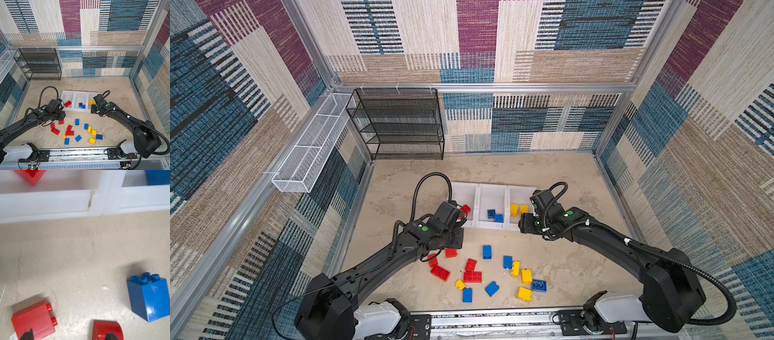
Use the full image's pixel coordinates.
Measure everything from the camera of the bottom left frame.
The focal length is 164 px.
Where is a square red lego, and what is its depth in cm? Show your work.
Position in the image: (37, 320)
Edges: (15, 332), (50, 315)
Span in pixels = √((50 - 15)² + (332 - 315)²) = 39 px
Actual span ≈ 3.9 cm
Depth = focal length × actual span / span in pixels = 164 × 3.9 / 39 = 16.4 cm
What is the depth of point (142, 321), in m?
0.210
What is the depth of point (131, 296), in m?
0.203
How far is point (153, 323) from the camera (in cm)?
21.3
